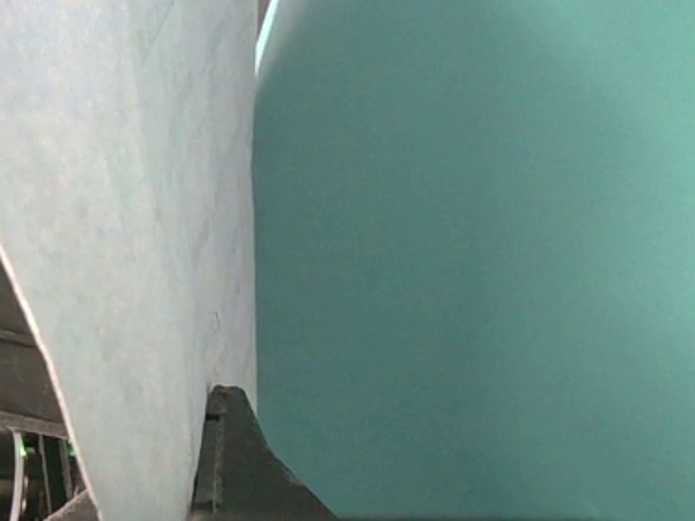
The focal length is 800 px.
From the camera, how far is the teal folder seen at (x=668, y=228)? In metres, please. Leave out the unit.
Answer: 0.122
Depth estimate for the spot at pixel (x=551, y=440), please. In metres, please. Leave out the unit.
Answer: 0.133
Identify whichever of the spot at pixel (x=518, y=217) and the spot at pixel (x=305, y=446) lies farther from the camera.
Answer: spot at pixel (x=305, y=446)
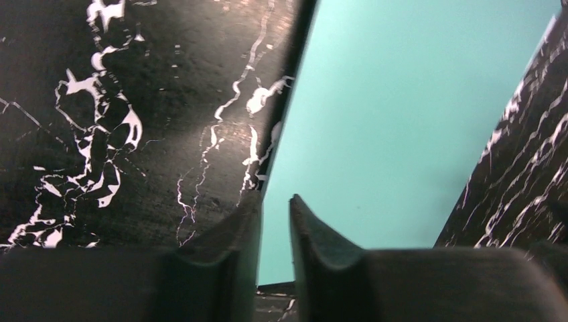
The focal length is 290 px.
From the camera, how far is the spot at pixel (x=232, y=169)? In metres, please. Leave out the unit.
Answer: 0.230
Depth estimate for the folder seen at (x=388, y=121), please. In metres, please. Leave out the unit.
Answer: 0.253
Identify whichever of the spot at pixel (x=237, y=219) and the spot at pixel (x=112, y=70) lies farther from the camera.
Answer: spot at pixel (x=112, y=70)
